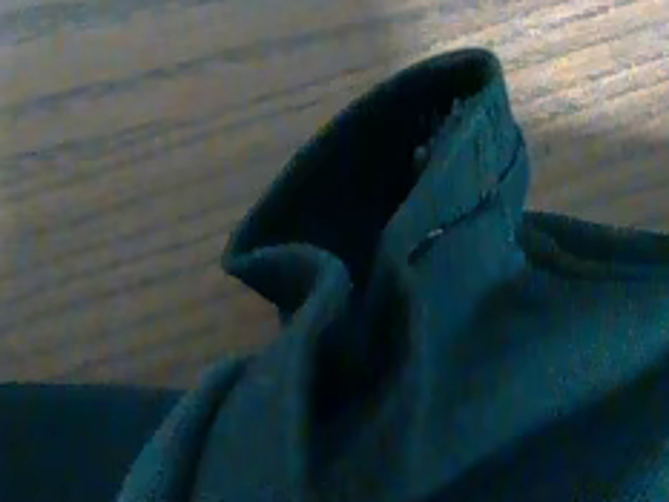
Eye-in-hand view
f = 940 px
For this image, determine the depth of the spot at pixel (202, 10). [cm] 19.8
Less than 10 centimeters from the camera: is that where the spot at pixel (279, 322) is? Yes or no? no
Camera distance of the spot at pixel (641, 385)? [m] 0.190
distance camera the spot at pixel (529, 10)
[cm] 20.7
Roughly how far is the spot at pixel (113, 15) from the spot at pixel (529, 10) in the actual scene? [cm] 8.7
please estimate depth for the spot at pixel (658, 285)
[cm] 19.3
